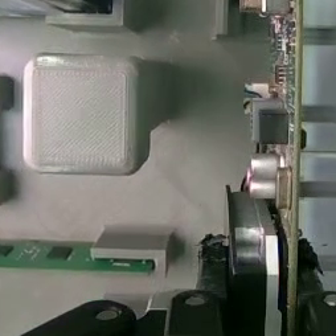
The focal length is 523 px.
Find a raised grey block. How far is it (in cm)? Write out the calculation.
Position in the image: (81, 111)
Endpoints: (23, 115), (146, 115)
Size in pixels = 146 − 23 = 123 px
True size ≈ 2.9 cm
Depth = focal length × true size / size in pixels = 523 × 2.9 / 123 = 12.3 cm
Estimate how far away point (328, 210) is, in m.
0.28
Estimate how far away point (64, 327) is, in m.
0.10
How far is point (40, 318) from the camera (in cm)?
26.8
